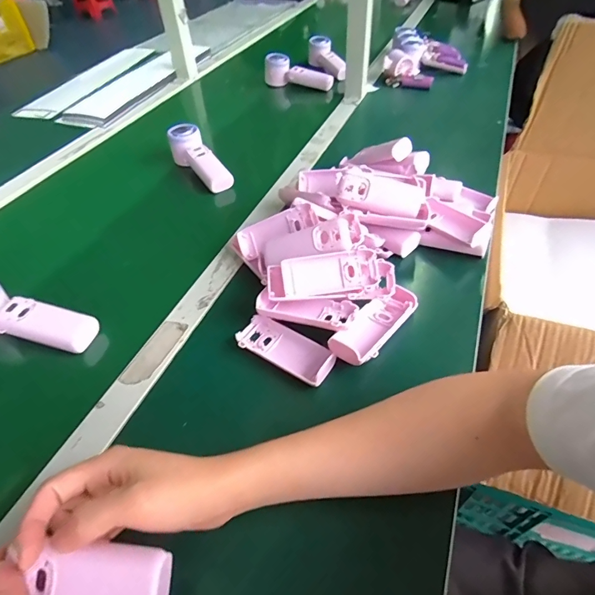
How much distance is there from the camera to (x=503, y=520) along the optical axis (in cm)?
74.1

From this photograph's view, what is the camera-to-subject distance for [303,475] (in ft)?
1.01

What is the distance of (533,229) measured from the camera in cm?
75.9

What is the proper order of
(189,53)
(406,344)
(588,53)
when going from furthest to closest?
(189,53)
(588,53)
(406,344)

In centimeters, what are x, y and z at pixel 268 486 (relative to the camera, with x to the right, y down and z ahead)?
(-2.2, 14.3, 30.3)

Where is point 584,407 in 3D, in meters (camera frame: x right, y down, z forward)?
(0.178, 0.068, 0.249)

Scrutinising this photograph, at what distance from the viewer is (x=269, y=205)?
602 millimetres

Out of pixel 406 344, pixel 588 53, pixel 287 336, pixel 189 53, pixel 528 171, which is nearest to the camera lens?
pixel 287 336

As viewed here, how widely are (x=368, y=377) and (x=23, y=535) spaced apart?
321 millimetres

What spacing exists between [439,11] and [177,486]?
176.5 centimetres

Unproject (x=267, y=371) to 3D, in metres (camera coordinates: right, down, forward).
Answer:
(-0.032, 0.080, 0.432)

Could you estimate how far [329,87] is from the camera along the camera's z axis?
36.15 inches

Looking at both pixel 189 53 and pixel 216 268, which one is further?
pixel 189 53

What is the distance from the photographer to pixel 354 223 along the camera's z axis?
475 millimetres

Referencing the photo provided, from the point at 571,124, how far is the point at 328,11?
1.48 m

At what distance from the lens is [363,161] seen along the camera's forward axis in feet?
2.07

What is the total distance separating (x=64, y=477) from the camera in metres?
0.28

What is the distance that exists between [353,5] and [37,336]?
78.9 cm

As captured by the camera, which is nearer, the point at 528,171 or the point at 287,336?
the point at 287,336

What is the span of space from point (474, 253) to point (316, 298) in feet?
0.72

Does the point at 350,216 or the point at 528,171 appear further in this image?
the point at 528,171

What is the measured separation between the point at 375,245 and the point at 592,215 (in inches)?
23.00

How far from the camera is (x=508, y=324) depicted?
0.47 metres
